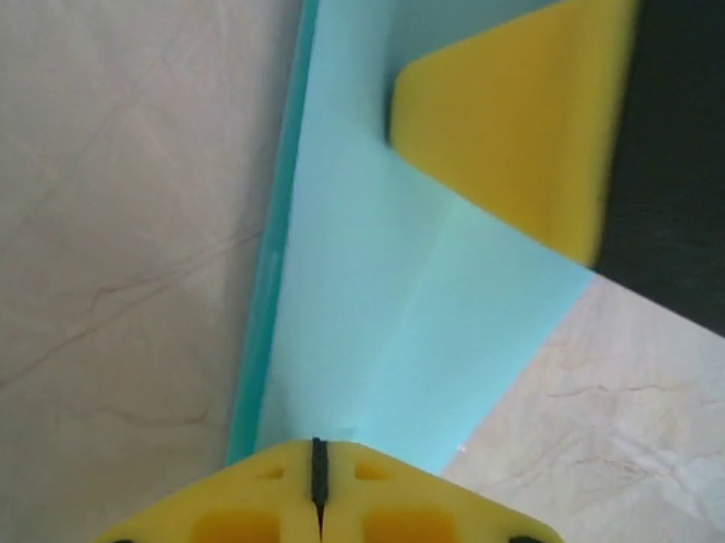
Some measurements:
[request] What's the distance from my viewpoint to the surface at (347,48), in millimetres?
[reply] Approximately 93 millimetres.
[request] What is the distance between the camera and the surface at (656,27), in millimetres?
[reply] Depth: 68 millimetres.
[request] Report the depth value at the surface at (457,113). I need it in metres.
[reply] Maybe 0.087 metres.
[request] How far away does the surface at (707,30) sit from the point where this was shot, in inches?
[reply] Looks like 2.6 inches.
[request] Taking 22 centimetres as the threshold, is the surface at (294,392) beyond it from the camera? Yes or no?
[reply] no
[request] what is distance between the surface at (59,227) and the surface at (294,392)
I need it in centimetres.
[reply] I'd say 4.9 centimetres.
